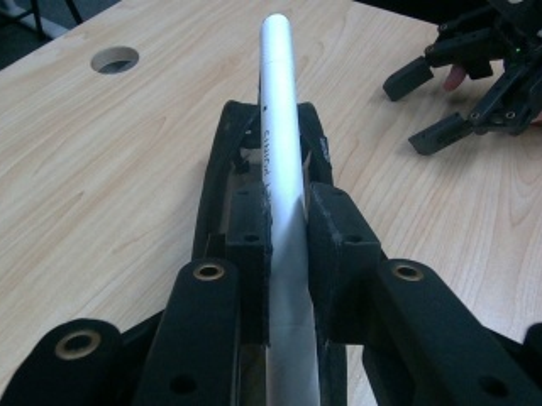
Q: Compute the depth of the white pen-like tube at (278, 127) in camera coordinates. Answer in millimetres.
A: 118 millimetres
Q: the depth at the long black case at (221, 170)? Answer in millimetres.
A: 199 millimetres
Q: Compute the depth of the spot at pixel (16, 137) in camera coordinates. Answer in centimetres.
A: 30.3 centimetres
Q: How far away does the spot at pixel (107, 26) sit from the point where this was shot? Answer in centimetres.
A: 40.8 centimetres
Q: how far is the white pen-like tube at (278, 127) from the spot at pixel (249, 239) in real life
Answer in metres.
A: 0.051 metres
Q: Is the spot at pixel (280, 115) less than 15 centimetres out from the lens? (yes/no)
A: yes
